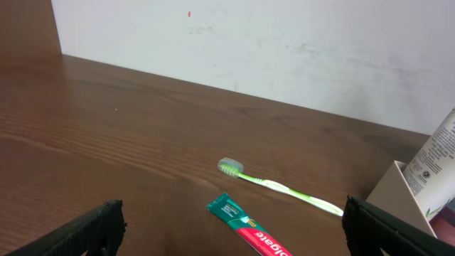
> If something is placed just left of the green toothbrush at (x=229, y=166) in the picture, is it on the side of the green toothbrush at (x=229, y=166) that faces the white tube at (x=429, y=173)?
no
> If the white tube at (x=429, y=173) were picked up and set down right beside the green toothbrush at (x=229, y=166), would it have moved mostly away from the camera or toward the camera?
away from the camera
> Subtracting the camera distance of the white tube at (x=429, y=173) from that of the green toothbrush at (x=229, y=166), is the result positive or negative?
positive
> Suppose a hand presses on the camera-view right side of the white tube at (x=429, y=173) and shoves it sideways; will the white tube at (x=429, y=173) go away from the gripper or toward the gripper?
toward the gripper
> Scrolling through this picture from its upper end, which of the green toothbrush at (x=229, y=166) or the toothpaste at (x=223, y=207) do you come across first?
the green toothbrush
